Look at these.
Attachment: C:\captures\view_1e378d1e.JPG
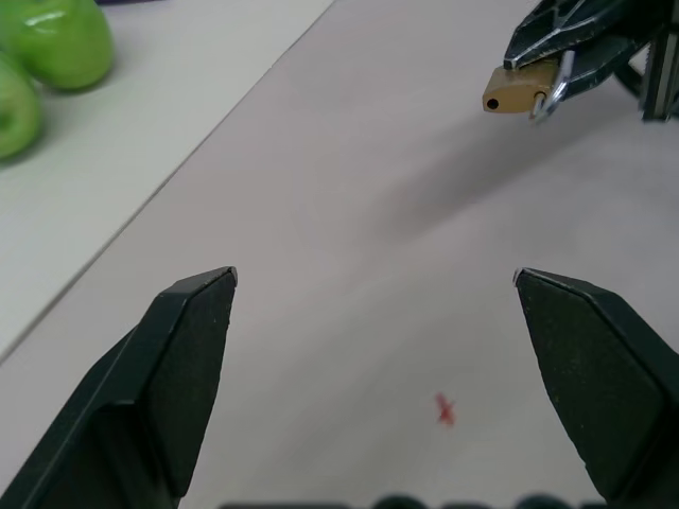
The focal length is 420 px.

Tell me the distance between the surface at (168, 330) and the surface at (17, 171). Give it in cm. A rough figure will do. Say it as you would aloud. twenty-six centimetres
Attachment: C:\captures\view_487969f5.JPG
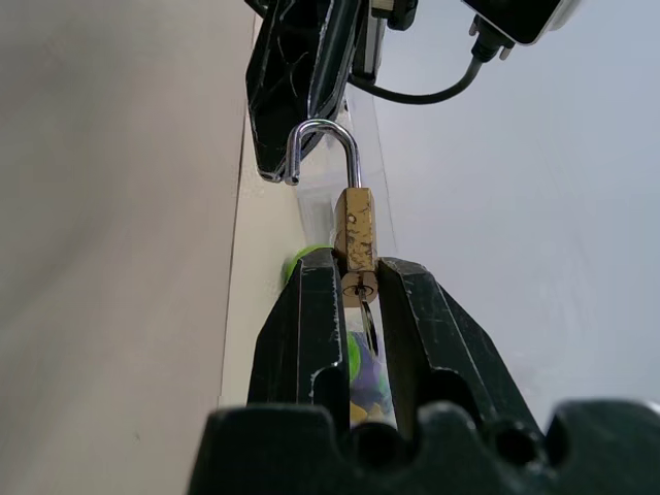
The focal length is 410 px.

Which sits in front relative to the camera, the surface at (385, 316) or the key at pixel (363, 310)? the surface at (385, 316)
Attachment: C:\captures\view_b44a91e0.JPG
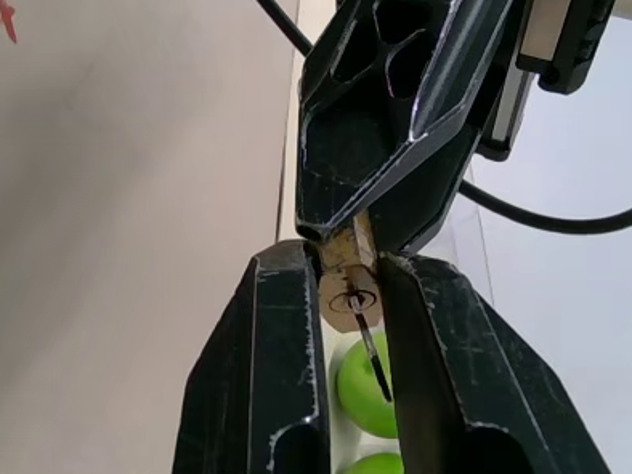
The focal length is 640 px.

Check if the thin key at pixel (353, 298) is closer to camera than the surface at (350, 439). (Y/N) Y
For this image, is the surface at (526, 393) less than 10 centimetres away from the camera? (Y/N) Y
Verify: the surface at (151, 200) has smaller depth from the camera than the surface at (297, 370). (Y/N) N
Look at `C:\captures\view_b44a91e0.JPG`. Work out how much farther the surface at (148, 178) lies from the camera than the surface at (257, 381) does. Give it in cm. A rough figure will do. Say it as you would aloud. twenty centimetres
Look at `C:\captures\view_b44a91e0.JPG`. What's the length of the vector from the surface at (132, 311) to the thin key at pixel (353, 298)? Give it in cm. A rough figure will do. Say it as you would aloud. sixteen centimetres
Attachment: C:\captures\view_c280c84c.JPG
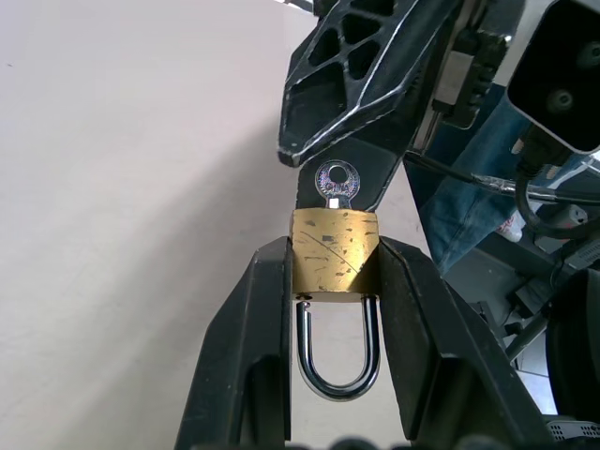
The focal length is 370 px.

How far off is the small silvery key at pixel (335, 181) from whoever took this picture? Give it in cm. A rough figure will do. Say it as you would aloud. ten centimetres
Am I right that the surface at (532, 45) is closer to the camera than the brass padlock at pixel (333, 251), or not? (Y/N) N
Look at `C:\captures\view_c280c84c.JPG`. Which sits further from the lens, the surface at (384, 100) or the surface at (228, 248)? the surface at (228, 248)
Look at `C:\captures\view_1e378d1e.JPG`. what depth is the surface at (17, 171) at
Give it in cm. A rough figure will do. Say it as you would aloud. twenty-five centimetres
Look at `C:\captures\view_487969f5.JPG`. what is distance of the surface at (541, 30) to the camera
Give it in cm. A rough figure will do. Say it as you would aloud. fourteen centimetres
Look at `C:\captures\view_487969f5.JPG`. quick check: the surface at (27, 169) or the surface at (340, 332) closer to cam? the surface at (340, 332)
